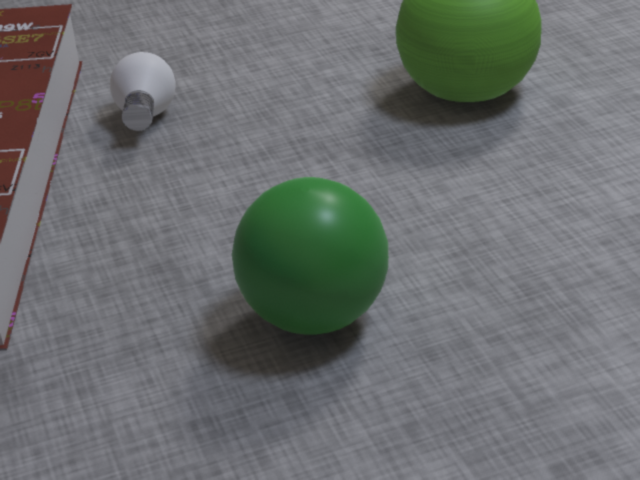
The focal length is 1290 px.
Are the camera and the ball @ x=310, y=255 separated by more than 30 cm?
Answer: Yes.
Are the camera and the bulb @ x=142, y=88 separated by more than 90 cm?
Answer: No.
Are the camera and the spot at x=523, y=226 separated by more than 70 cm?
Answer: No.
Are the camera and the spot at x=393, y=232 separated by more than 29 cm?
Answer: Yes.
